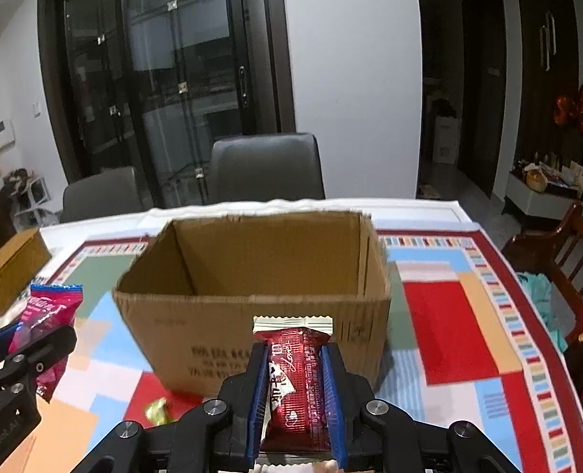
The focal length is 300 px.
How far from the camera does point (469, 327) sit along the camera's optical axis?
1.091 ft

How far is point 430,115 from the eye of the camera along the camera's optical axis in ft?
9.816

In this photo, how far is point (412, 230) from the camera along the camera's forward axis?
0.561 meters

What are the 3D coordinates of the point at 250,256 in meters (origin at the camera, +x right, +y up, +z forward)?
(-0.049, -0.023, 0.354)

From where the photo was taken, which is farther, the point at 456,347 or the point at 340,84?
the point at 340,84

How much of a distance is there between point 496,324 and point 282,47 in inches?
51.66

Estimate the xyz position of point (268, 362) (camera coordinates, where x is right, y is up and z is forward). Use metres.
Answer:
(-0.009, -0.047, 0.104)

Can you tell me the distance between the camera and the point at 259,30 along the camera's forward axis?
117.7cm

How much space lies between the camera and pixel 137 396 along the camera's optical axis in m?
0.286

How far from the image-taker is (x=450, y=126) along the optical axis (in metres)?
2.930

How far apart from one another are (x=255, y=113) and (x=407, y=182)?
0.841 metres

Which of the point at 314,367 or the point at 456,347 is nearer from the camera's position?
the point at 314,367

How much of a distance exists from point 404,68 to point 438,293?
1.148 metres

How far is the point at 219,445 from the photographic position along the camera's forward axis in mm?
58

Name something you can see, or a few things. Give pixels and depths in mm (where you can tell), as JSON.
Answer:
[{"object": "open cardboard box", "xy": [252, 321]}, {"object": "red snack bar", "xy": [298, 383], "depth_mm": 98}]

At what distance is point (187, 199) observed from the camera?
1.763 m

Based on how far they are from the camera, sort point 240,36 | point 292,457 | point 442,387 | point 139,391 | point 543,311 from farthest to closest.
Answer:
point 240,36 > point 543,311 > point 139,391 > point 442,387 > point 292,457
